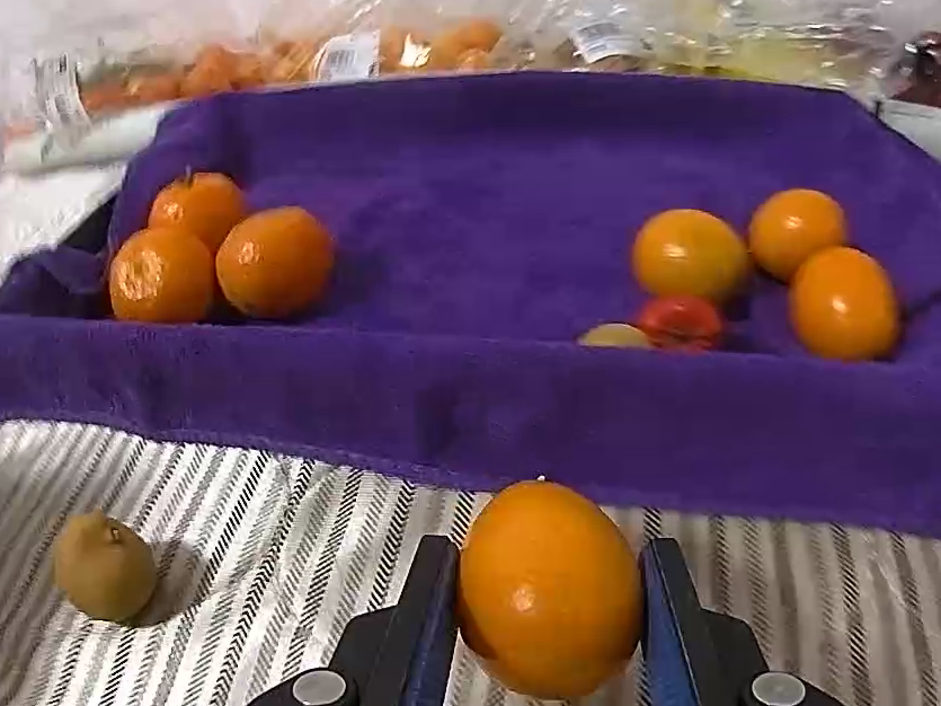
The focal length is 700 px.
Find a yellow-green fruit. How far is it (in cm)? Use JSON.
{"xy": [105, 567], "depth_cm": 13.7}
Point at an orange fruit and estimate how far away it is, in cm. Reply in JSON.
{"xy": [550, 590], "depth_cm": 10.2}
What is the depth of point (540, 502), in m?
0.114
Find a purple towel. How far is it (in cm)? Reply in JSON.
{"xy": [514, 178], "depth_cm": 29.3}
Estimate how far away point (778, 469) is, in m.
0.159
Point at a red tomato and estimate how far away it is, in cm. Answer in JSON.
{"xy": [683, 319], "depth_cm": 18.5}
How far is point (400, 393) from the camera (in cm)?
16.7
